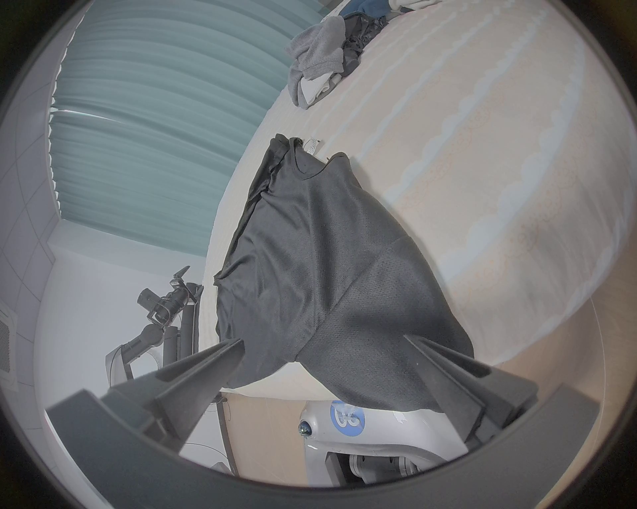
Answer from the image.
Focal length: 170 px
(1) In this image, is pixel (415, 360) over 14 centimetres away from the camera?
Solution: Nope.
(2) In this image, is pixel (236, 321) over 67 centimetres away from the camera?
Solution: Nope.
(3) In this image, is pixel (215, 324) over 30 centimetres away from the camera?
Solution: Yep.
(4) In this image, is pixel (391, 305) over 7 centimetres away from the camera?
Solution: Yep.
